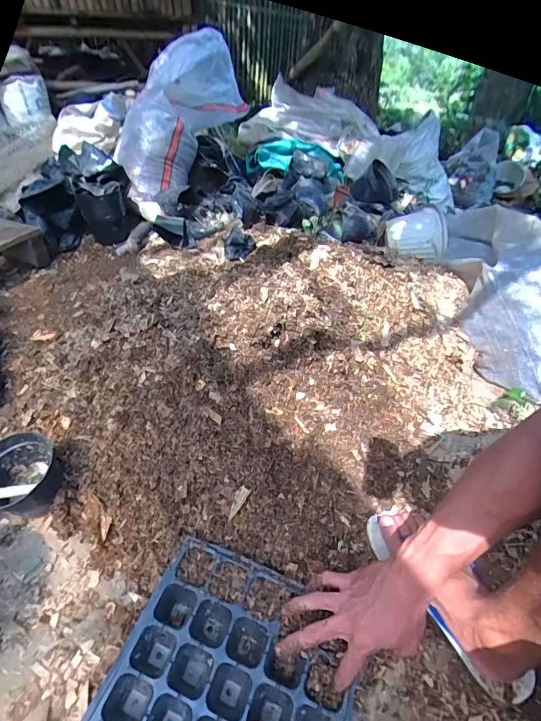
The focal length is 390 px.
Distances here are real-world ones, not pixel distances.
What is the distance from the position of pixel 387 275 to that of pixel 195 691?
0.849 metres

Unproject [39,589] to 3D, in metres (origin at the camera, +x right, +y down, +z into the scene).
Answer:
(-0.341, 0.338, 0.570)

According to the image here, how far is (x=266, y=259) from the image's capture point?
3.604 ft

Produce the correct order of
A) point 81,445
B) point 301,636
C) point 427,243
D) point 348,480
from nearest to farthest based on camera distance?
point 301,636 → point 348,480 → point 81,445 → point 427,243

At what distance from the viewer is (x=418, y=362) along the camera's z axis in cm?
83.9

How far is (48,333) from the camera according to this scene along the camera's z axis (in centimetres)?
103.8

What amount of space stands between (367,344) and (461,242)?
57.1 cm

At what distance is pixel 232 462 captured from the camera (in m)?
0.621

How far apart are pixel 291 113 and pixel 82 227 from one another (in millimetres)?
1428

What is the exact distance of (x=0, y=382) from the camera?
86.9 centimetres

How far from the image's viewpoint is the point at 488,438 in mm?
757

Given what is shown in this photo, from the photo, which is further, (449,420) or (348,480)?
(449,420)

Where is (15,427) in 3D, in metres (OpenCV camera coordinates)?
(-0.527, 0.138, 0.796)

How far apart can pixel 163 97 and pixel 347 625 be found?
1736mm

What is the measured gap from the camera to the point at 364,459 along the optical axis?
0.635 metres

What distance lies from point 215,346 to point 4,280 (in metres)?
0.992

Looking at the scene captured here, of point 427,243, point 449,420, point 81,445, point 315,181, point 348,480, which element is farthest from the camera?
point 315,181

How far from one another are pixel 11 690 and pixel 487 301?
106.0cm

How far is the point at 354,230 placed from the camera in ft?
4.693

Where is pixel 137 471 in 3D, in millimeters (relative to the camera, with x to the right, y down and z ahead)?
(-214, 178, 619)

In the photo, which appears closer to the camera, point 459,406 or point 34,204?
point 459,406

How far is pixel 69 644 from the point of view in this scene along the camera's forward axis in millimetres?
525

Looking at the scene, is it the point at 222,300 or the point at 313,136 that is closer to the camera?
the point at 222,300
